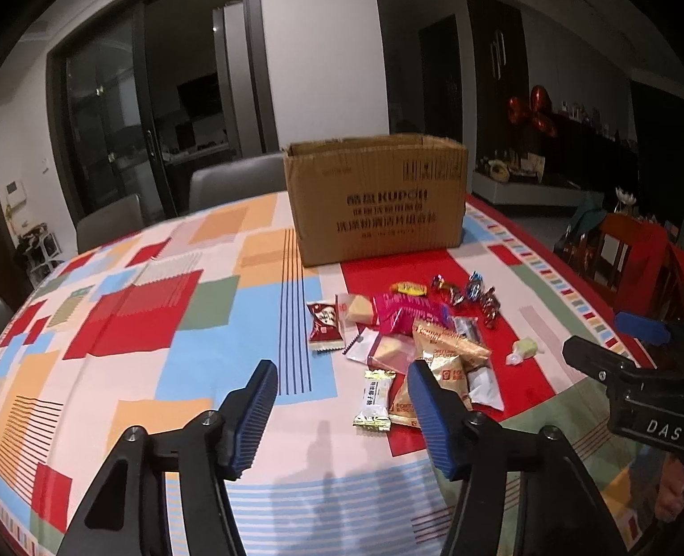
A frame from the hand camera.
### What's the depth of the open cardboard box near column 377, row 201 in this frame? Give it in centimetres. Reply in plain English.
The range from the camera to the open cardboard box near column 377, row 201 is 32.9 cm.

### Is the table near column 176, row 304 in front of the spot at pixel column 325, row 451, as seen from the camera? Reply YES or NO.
NO

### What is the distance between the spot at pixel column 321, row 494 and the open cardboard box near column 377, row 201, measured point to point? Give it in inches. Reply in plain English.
distance from the spot at pixel column 321, row 494 to the open cardboard box near column 377, row 201 is roughly 12.2 in

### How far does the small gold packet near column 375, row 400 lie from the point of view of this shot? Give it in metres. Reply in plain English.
The range from the camera to the small gold packet near column 375, row 400 is 0.189 m.

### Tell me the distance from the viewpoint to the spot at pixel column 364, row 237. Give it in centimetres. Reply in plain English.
From the lens, the spot at pixel column 364, row 237 is about 35.7 cm away.

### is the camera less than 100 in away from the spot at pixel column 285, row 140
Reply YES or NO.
YES

